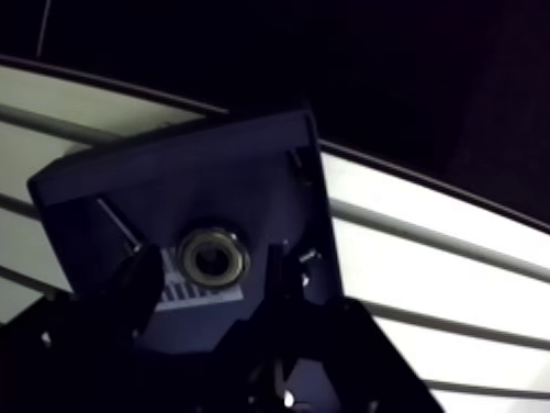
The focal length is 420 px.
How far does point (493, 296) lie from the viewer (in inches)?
8.65

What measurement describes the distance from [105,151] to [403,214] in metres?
0.141

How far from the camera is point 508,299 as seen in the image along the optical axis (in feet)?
0.725

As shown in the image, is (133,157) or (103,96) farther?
(103,96)

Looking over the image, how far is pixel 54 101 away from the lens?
0.585 feet

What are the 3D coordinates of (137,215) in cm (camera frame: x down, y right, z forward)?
(0.4, -6.5, 19.3)

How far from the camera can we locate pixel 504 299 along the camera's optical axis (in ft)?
0.723

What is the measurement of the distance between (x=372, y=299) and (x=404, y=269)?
0.078 feet

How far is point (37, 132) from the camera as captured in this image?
18.4 centimetres

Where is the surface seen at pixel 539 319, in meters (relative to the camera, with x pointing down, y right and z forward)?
(0.073, 0.172, 0.228)

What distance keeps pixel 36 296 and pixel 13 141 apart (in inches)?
3.81

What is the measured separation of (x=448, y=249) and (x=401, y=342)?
6.4cm

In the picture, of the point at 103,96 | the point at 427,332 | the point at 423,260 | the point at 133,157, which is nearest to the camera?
the point at 133,157

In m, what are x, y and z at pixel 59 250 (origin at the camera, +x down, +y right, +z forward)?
(0.020, -0.098, 0.173)

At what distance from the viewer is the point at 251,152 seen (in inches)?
6.13

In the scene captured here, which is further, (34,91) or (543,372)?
(543,372)

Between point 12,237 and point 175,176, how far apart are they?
113mm

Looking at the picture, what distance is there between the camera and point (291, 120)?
0.496 feet

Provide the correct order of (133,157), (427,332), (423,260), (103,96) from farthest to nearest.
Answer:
(427,332) > (423,260) > (103,96) > (133,157)

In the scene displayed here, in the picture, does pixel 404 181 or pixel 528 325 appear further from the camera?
pixel 528 325

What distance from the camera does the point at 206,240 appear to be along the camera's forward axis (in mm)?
188

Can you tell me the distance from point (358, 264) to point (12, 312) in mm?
220

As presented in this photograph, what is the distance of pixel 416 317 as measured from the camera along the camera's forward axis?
9.10 inches
